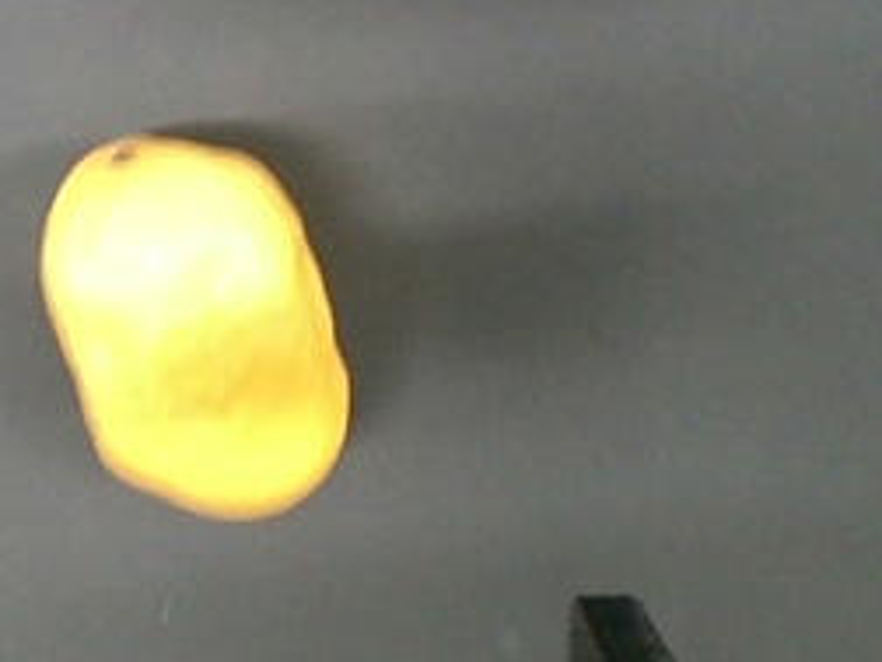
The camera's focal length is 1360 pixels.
viewer distance to the potato at pixel [194, 323] - 27.1 cm
estimated width of the potato at pixel [194, 323] - 5.7 cm
